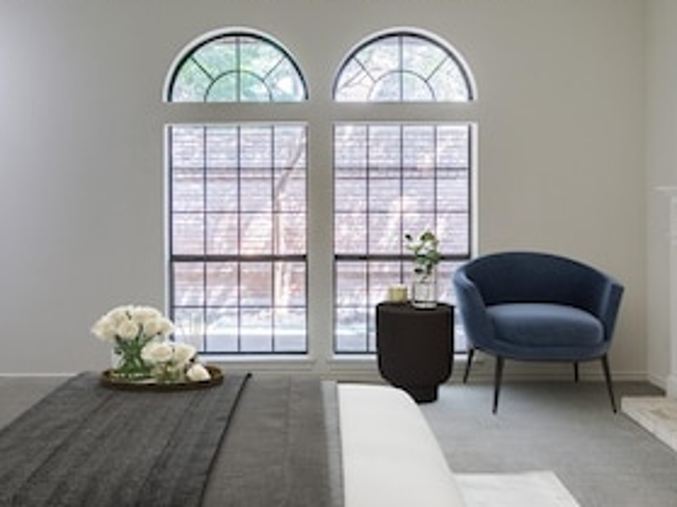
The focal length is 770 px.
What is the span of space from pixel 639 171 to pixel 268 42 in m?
2.86

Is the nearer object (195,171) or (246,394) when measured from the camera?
(246,394)

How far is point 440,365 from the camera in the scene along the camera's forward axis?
4955 millimetres

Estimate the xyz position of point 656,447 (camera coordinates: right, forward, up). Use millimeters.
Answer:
(1646, 4143, -994)

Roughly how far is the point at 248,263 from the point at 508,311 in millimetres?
1971

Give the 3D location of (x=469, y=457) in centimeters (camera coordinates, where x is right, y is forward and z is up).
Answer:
(65, 399, -101)

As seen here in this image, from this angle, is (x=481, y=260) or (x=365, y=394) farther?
(x=481, y=260)

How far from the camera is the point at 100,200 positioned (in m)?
5.47

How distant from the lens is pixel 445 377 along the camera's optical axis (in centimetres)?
495

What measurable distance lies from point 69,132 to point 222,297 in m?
1.64

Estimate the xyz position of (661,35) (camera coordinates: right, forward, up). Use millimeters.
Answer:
(2235, 5295, 1523)

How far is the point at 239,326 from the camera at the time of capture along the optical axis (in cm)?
587

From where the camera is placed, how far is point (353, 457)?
2.13 m

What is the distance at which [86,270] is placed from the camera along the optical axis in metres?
5.51

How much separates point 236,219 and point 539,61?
250cm

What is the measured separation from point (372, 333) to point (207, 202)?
1582 mm

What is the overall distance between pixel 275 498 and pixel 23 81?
4.49 meters

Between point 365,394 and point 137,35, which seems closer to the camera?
point 365,394

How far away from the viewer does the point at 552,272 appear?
5.32m

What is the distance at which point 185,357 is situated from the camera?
9.15ft

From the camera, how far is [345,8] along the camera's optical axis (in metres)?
5.43
